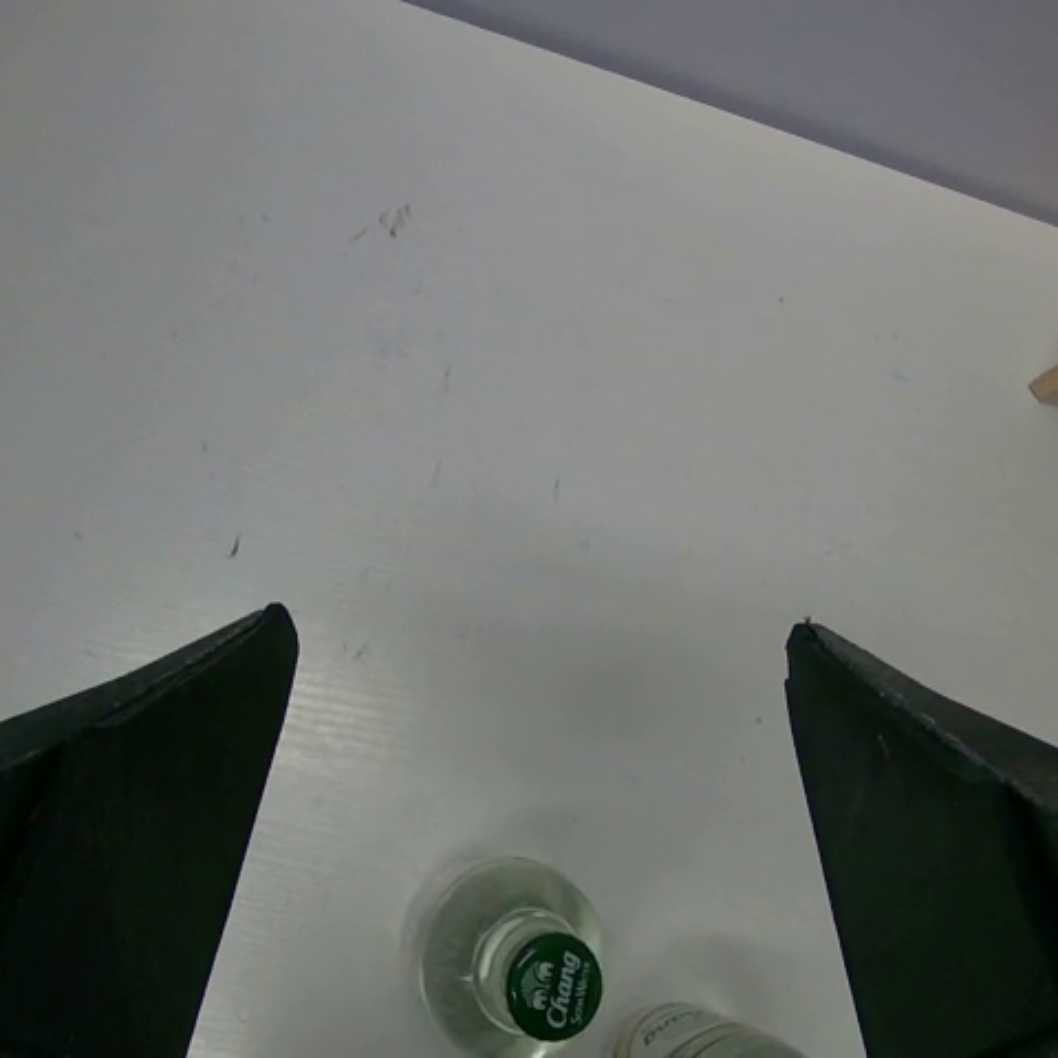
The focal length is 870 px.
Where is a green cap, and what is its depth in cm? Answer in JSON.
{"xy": [554, 979], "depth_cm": 23.1}
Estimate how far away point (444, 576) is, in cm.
43.6
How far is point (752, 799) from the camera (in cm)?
43.5
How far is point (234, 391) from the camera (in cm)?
44.2
